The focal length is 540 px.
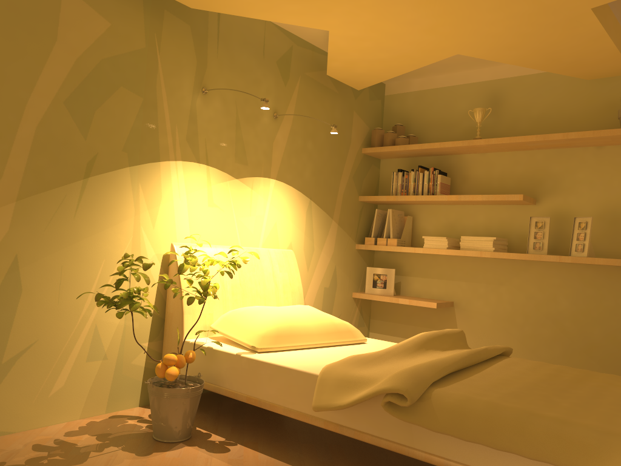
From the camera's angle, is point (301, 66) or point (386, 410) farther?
point (301, 66)

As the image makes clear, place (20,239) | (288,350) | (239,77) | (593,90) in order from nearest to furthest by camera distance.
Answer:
1. (20,239)
2. (288,350)
3. (239,77)
4. (593,90)

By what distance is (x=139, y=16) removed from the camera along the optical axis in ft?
9.23

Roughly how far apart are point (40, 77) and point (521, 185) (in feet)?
10.4

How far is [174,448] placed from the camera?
2.35 metres

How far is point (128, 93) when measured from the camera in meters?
2.78

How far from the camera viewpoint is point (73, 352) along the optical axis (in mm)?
2597

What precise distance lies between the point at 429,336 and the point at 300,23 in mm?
1837

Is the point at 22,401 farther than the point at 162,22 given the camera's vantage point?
No

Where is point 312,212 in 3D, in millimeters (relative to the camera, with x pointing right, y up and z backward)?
(16, 151, -3995)

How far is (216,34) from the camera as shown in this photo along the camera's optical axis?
322 cm

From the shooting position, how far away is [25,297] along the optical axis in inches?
94.9

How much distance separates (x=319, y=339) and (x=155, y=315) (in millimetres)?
911

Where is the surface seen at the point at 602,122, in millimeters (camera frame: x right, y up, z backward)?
(1973, 748, -3635)

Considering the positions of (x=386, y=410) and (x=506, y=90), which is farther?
(x=506, y=90)

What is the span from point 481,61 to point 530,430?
3082mm

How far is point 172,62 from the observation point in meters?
2.98

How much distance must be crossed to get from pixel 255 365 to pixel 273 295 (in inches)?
37.9

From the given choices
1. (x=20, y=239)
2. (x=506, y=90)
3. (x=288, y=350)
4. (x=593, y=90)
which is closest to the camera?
(x=20, y=239)

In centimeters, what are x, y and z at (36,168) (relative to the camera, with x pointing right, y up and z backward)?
(-124, 29, -243)

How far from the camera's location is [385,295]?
437cm

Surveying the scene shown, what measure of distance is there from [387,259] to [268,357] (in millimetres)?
2270

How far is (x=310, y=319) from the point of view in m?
2.96
